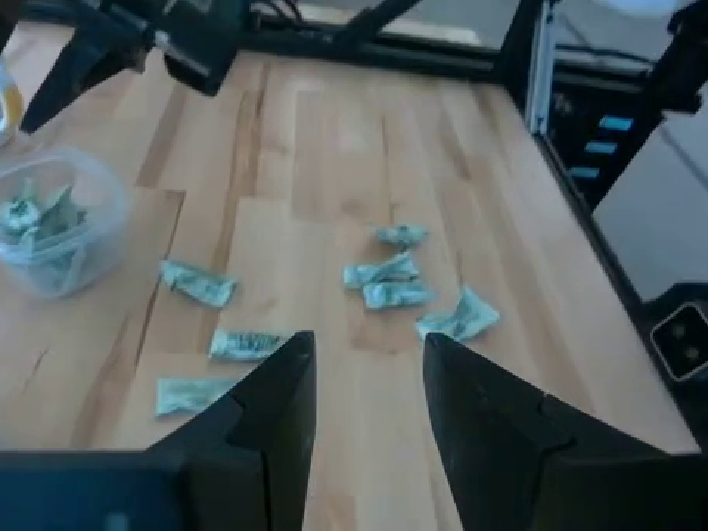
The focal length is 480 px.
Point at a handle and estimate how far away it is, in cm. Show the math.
Position in the image: (2, 83)
Edge pixels: (2, 132), (6, 69)
Apparent span = sqrt((6 - 2)**2 + (132 - 69)**2) = 63 px
Real span ~ 4.7 cm
Depth = focal length * real span / apparent span = 480 * 4.7 / 63 = 35.8 cm
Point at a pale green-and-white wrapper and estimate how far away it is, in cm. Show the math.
Position in the image: (208, 286)
Edge pixels: (163, 274), (232, 294)
Apparent span = sqrt((232 - 163)**2 + (294 - 274)**2) = 72 px
Real span ~ 4.9 cm
Depth = focal length * real span / apparent span = 480 * 4.9 / 72 = 32.7 cm
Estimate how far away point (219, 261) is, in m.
0.352
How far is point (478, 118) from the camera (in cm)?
55.7
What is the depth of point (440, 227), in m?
0.415
